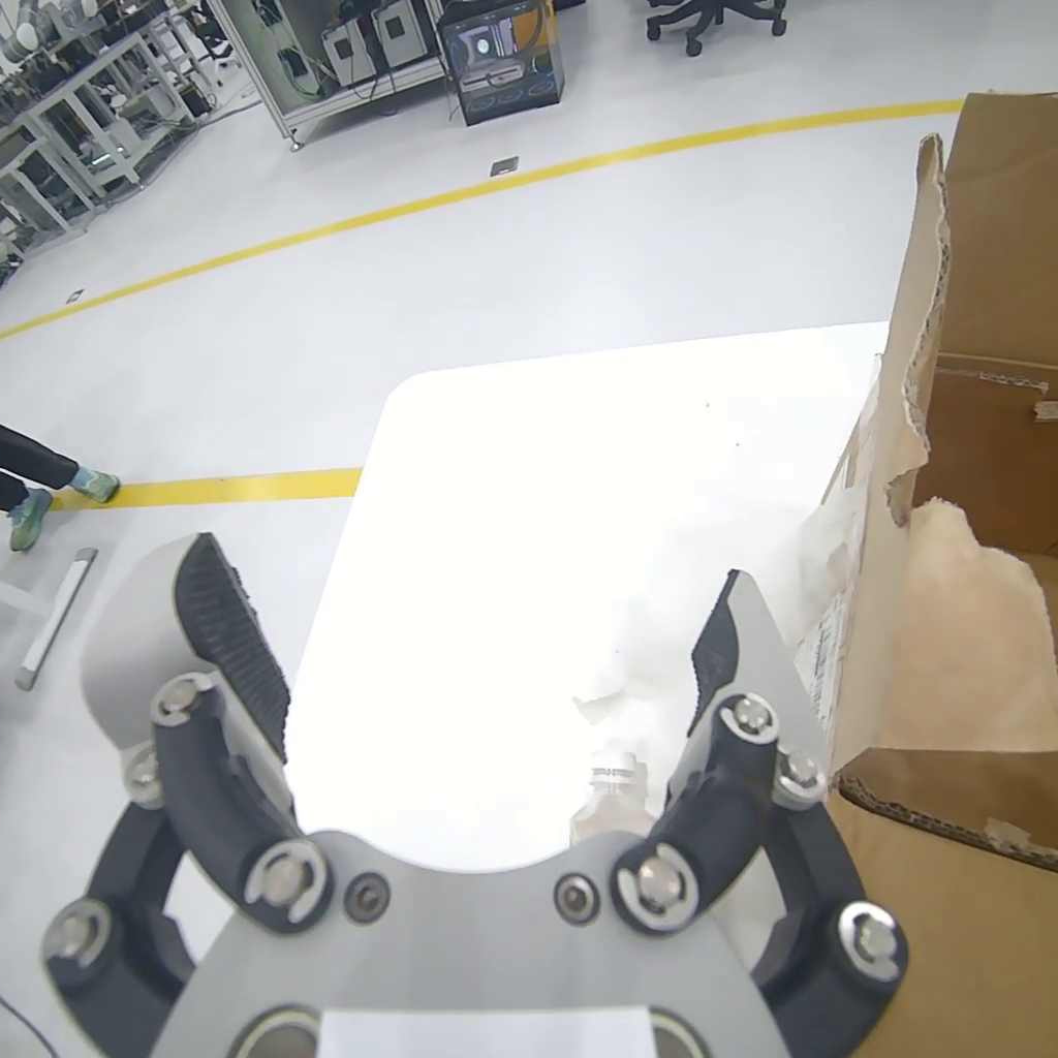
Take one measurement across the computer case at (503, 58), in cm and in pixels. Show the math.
Actual size ≈ 50.0 cm
Opposite edges: (449, 72), (558, 44)
Size in the image = √((558 − 449)² + (72 − 44)²) = 113 px
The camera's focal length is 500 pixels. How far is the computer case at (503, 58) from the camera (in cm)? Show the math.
Distance = focal length × actual size / size in the image = 500 × 50.0 / 113 = 221.2 cm
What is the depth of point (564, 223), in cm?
171.1
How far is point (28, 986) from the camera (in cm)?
97.5
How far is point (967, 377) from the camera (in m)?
0.216
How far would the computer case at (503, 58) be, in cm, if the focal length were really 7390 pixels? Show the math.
Distance = focal length × actual size / size in the image = 7390 × 50.0 / 113 = 3269.9 cm
